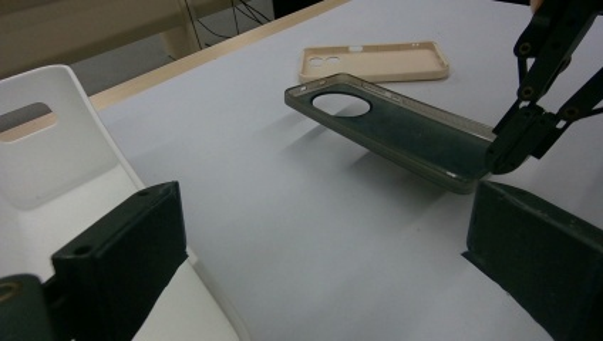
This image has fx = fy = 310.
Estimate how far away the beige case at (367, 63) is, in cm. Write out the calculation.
Real size: about 17.1 cm
Edges: (301, 67), (446, 59)
Apparent size = sqrt((446 - 301)^2 + (67 - 59)^2) = 145 px
Distance from the camera = focal length * real size / apparent size = 310 * 17.1 / 145 = 36.6 cm
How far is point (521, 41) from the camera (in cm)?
15.8
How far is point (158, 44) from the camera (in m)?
2.238
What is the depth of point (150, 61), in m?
2.063
